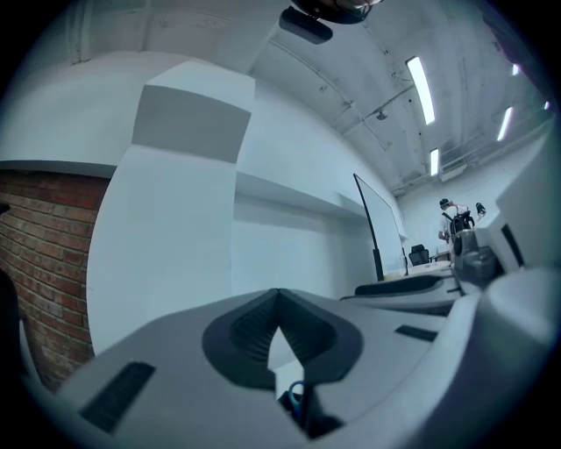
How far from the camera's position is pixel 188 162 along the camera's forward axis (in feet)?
1.20

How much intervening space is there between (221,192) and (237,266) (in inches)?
12.36

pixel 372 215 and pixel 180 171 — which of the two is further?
pixel 372 215

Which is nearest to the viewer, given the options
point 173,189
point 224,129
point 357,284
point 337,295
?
point 173,189

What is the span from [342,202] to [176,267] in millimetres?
1014

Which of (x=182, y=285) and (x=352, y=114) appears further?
(x=352, y=114)

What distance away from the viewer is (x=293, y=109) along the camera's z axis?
3.713 feet

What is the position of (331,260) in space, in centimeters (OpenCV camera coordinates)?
(36.5, 26.5, 88.4)

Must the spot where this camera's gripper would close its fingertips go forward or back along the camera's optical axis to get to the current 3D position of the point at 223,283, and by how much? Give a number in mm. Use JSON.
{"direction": "forward", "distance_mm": 212}

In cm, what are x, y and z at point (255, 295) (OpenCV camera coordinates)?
(-1.9, 5.7, 9.5)

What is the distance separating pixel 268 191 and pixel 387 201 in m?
3.13

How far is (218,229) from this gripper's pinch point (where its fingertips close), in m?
0.32

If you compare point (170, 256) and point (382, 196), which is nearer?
point (170, 256)

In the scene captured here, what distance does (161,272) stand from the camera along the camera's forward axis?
0.814 feet

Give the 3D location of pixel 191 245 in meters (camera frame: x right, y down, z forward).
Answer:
(-0.234, 0.057, 0.309)

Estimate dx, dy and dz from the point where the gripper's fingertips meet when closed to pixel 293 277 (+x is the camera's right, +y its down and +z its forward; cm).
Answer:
(6.1, 23.3, 56.0)

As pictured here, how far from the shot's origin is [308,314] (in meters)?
0.07

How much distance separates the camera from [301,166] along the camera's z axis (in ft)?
2.53

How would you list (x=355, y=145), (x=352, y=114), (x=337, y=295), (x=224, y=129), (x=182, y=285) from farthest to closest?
(x=355, y=145) → (x=352, y=114) → (x=337, y=295) → (x=224, y=129) → (x=182, y=285)

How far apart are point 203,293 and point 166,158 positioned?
430 millimetres

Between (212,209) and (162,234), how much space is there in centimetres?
15.6

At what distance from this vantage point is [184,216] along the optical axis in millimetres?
320

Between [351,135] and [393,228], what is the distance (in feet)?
5.83

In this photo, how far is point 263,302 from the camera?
89 mm

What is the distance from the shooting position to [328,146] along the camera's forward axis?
48.48 inches

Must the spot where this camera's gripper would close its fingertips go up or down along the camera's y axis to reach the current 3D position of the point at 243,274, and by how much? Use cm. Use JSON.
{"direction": "down", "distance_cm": 16.8}

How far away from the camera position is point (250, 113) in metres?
0.39
